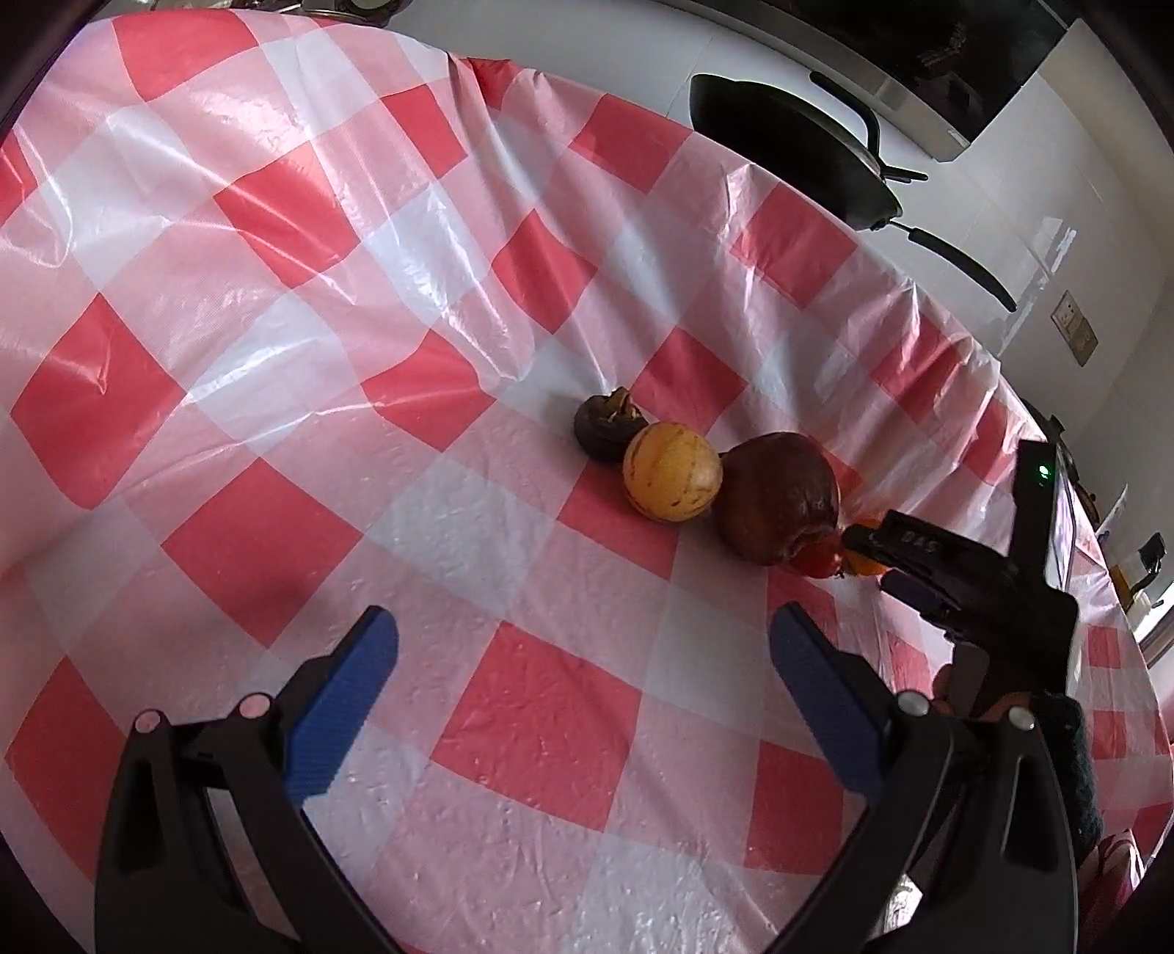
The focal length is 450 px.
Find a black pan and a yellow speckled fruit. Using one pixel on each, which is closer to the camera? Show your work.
Black pan: pixel (772, 127), depth ≈ 32.4 cm
Yellow speckled fruit: pixel (670, 465), depth ≈ 18.9 cm
Depths: 18.9 < 32.4
Closer: yellow speckled fruit
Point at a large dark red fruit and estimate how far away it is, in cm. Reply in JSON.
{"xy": [776, 501], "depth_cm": 19.2}
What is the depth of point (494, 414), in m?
0.22
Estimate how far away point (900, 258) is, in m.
0.60
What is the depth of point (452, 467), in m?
0.18
